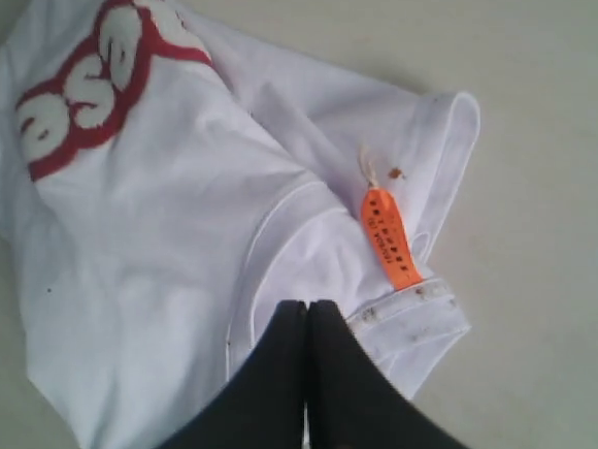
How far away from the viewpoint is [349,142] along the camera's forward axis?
11.26 inches

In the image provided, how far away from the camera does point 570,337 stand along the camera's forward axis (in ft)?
0.841

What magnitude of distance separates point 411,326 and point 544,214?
91mm

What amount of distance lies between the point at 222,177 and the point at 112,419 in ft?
0.455

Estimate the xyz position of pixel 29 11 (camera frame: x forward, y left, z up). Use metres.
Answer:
(0.380, 0.202, 0.160)

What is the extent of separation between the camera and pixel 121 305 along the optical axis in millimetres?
278

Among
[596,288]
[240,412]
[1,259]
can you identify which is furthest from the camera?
[1,259]

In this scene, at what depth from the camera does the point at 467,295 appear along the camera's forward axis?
27.2cm

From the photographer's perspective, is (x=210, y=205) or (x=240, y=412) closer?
(x=240, y=412)

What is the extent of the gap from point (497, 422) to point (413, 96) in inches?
6.97

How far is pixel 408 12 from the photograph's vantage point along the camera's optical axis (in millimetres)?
299

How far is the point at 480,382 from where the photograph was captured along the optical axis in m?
0.266

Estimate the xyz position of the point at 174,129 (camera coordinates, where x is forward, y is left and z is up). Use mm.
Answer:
(286, 70, 54)

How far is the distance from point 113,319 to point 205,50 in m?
0.168

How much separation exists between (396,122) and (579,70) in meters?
0.099

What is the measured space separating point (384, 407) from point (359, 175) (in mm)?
212

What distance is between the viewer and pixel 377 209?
261 millimetres

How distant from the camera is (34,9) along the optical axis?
0.380m

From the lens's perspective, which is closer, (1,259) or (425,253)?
(425,253)

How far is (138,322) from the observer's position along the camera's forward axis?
275mm

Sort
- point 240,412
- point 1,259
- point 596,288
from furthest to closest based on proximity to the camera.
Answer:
1. point 1,259
2. point 596,288
3. point 240,412

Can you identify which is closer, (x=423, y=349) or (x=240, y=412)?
(x=240, y=412)

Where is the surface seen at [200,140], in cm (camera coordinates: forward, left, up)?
(28.2, 5.5, 4.7)
